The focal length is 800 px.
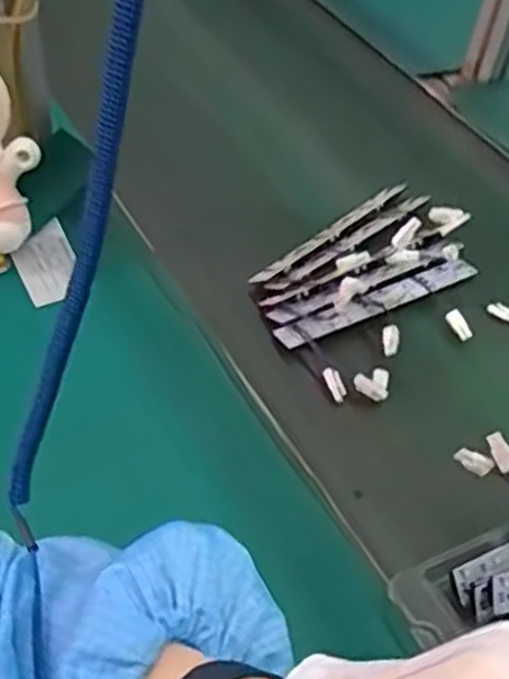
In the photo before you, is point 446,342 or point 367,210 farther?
point 367,210

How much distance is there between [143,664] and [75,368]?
0.517 metres

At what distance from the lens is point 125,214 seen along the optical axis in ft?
2.225

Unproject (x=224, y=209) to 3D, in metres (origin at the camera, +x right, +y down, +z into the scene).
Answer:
(-0.028, -0.109, 0.709)

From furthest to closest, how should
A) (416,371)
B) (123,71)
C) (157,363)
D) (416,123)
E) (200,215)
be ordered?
1. (416,123)
2. (157,363)
3. (200,215)
4. (416,371)
5. (123,71)

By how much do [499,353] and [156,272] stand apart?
30.2cm

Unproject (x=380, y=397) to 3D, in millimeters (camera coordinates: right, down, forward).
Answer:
(93, 45, 603)

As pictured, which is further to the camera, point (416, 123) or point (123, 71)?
point (416, 123)

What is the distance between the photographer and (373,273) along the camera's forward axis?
26.69 inches

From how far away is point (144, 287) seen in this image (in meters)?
0.739

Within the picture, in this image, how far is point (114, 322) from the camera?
0.754 metres

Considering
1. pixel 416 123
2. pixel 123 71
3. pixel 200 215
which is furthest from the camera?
pixel 416 123

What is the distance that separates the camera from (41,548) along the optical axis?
369 millimetres

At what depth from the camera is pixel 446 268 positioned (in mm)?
710

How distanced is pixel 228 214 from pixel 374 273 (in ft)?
0.452

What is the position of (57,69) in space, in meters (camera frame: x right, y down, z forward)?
(-0.147, -0.198, 0.613)

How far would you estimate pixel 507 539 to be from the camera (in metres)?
0.508

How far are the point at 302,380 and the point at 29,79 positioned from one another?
305 mm

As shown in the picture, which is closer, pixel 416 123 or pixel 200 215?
pixel 200 215

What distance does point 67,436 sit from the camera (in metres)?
0.809

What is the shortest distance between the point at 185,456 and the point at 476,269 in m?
0.337

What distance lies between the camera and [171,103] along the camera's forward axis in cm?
61.0

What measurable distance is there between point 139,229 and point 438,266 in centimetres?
25.9
